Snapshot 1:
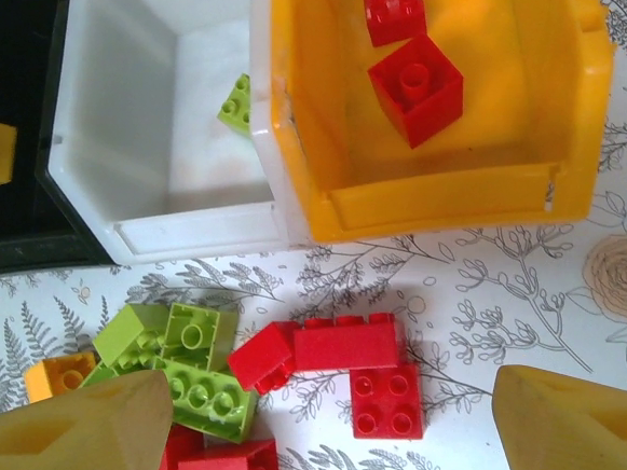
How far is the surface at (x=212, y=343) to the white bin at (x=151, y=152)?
12.8 centimeters
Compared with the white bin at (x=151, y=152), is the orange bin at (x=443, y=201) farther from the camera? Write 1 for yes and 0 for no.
0
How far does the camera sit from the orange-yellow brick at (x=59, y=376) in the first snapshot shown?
25.1 centimeters
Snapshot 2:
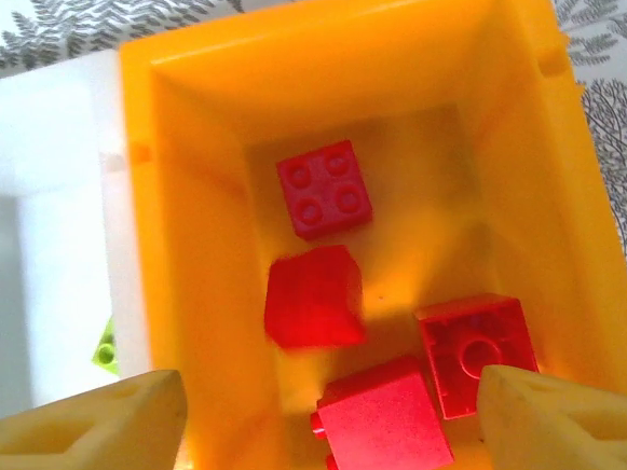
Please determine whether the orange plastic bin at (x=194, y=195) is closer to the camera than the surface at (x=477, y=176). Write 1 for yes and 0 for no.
1
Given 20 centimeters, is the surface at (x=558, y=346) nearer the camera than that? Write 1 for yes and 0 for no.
1
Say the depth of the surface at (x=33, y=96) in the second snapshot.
12.8 centimeters
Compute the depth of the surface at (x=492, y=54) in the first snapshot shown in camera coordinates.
22.1 centimeters
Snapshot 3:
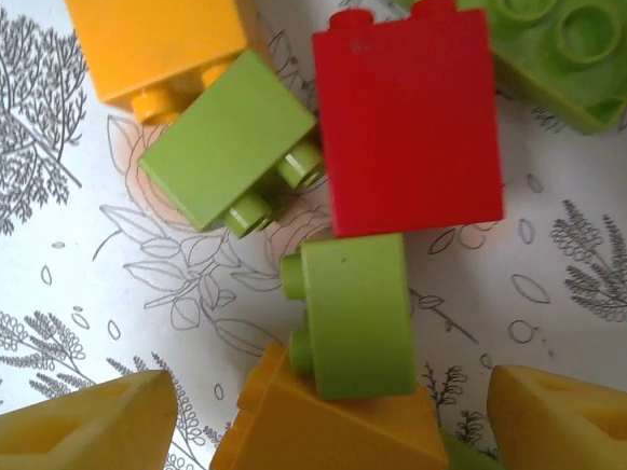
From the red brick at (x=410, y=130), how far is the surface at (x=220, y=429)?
9.6 centimeters
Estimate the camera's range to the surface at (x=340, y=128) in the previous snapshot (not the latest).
18.2 centimeters
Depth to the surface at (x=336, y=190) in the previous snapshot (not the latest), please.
16.5 centimeters
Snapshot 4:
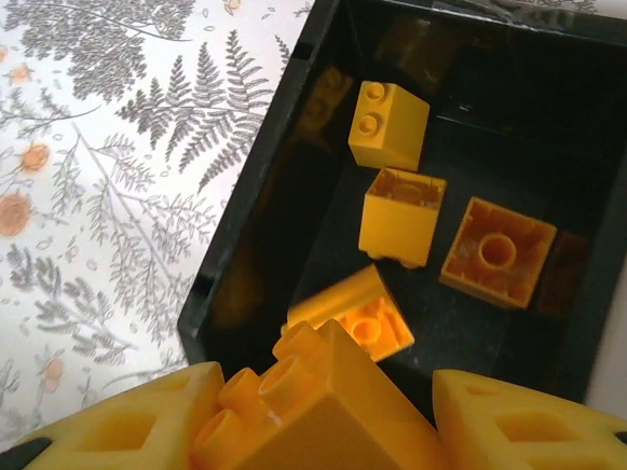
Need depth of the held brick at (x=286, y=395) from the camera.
6.9 centimeters
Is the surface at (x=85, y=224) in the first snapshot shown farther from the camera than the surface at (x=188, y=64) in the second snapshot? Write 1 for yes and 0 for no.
1
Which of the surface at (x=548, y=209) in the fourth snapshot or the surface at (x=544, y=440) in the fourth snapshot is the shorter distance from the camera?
The surface at (x=544, y=440) in the fourth snapshot
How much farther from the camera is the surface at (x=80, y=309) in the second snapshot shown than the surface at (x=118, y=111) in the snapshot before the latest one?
8.9 centimeters
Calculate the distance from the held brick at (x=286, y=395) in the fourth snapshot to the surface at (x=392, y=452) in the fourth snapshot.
1.9 centimeters
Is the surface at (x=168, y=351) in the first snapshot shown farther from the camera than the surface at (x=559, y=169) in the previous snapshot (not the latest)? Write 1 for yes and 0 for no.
1
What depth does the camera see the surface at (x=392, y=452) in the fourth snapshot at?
6.7 centimeters
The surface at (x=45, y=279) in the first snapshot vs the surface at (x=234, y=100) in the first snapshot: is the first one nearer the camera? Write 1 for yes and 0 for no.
0
